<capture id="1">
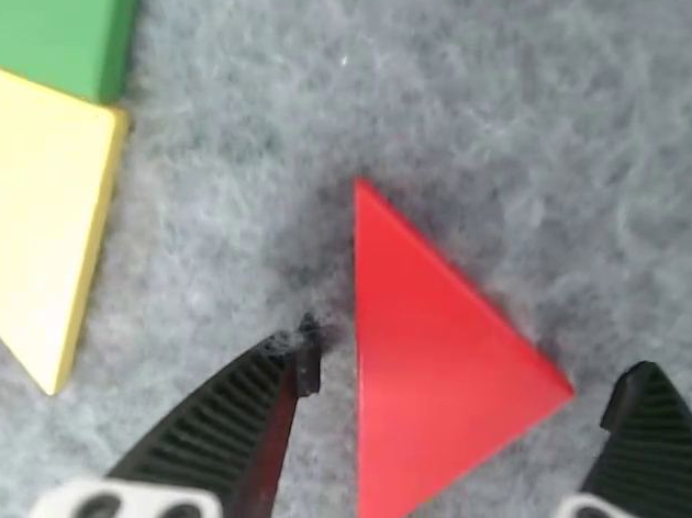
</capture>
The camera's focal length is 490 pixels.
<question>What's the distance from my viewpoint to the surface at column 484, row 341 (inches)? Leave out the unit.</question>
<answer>4.2</answer>
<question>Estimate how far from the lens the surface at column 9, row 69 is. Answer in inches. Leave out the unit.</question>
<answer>3.5</answer>
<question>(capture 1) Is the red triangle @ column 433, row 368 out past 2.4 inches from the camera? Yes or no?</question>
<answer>yes</answer>
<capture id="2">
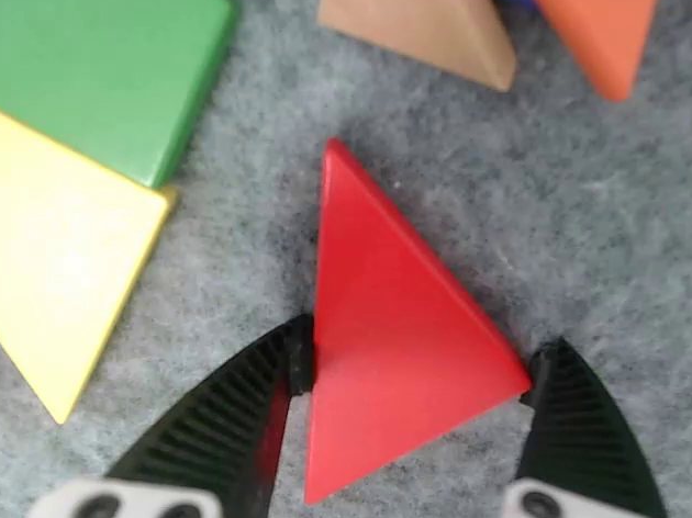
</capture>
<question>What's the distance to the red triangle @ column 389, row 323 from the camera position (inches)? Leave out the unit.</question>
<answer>4.2</answer>
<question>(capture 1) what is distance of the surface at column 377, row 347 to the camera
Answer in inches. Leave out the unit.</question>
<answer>4.3</answer>
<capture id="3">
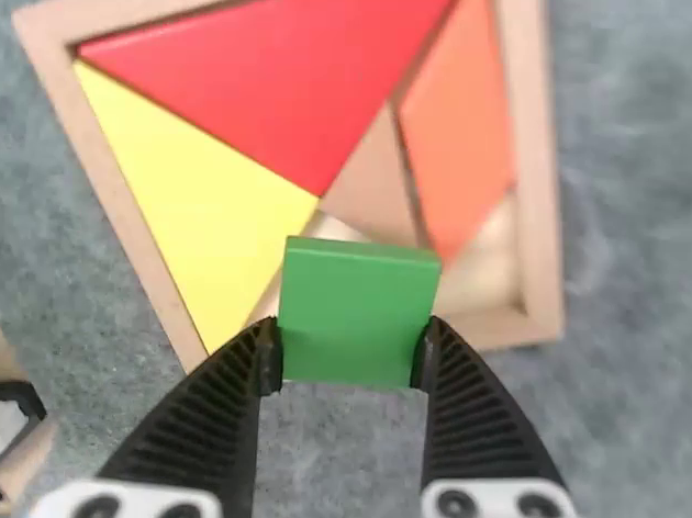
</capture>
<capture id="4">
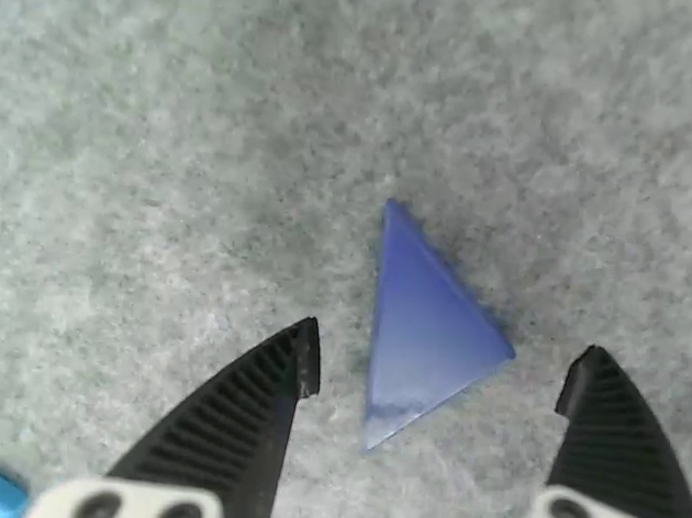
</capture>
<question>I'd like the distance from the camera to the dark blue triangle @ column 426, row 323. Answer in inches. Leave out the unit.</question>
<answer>4.8</answer>
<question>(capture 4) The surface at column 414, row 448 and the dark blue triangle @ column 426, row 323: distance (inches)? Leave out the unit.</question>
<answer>1.6</answer>
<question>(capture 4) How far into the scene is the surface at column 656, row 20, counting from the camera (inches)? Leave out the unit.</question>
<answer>4.1</answer>
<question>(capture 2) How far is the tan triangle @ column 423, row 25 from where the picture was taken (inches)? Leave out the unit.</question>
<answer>3.0</answer>
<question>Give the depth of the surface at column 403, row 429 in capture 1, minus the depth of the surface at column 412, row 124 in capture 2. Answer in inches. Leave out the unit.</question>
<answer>0.9</answer>
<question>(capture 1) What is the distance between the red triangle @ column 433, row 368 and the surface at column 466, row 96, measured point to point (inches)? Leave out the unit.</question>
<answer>2.3</answer>
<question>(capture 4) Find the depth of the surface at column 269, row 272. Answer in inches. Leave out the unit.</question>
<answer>5.2</answer>
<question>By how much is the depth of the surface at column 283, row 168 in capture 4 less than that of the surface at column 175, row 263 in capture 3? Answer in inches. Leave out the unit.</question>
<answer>0.9</answer>
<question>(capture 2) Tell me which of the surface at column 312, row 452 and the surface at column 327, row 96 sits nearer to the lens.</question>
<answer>surface at column 327, row 96</answer>
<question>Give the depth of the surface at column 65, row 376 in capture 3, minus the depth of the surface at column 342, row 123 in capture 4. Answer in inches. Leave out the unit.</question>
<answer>2.3</answer>
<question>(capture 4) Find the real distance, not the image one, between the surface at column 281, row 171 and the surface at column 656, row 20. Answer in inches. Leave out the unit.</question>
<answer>3.5</answer>
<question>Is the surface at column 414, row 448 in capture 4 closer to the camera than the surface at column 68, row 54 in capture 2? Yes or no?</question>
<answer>no</answer>
